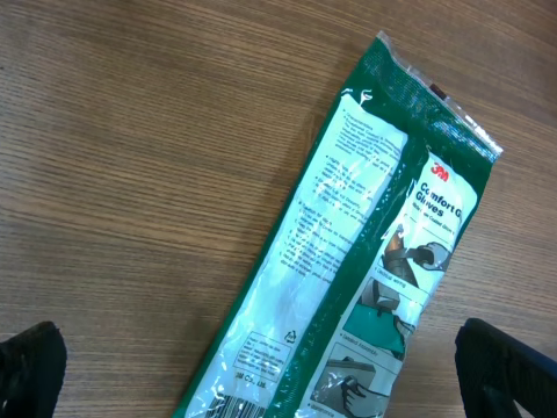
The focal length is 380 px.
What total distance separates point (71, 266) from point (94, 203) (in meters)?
0.04

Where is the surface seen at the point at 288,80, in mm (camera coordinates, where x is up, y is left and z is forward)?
(81, -6, 239)

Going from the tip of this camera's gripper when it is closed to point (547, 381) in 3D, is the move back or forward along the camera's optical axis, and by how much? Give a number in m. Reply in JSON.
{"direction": "back", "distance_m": 0.030}

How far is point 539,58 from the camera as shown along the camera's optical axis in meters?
0.32

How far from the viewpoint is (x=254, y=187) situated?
9.07 inches

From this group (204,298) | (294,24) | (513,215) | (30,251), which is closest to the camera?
(30,251)

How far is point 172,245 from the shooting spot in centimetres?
21.2

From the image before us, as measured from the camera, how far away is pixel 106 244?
0.20 meters

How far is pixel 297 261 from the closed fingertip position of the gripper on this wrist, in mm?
130

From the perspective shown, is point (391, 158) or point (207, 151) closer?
point (207, 151)

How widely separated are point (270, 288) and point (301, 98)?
0.12 metres

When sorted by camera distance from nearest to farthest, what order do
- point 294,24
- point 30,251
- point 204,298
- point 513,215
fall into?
point 30,251 < point 204,298 < point 294,24 < point 513,215

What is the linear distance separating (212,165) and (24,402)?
0.16 metres

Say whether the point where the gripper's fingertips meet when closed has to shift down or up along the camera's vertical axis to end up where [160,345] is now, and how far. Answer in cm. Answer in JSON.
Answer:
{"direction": "down", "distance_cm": 4.4}

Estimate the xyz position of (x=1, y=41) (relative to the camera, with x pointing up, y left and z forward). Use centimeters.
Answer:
(8.5, 14.0, 18.2)

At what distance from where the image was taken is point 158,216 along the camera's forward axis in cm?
21.0

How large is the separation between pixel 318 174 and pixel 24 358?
0.598 ft

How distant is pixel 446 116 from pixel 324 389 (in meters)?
0.20

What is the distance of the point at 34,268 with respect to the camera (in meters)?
0.19

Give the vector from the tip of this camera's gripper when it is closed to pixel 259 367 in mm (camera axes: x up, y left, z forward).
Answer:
(-57, 6, 121)

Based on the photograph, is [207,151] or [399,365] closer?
[207,151]

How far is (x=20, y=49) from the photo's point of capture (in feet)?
0.61

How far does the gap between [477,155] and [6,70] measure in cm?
29.9

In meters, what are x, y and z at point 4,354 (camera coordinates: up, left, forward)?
(-0.029, 0.055, 0.072)

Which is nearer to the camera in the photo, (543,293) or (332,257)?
(332,257)

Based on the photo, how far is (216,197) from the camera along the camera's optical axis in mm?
222

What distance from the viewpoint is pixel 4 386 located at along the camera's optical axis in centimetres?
6.8
